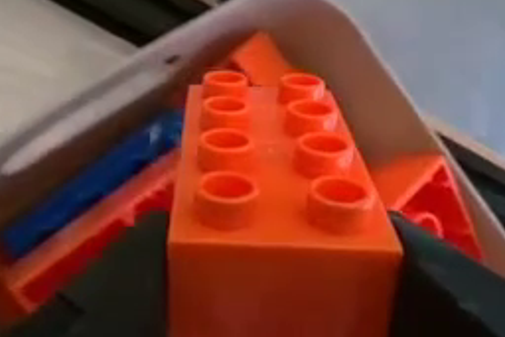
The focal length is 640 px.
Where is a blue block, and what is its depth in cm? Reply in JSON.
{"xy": [154, 138], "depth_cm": 18.2}
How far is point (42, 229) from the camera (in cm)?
16.5
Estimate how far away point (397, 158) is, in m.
0.18
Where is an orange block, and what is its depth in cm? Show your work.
Location: (283, 241)
Edges: (173, 210), (388, 217)
Size in the image = √((388 − 173)² + (217 − 210)²) = 215 px
Physical size ≈ 3.2 cm
Depth = focal length × physical size / size in the image = 640 × 3.2 / 215 = 9.5 cm
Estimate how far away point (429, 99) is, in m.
1.34
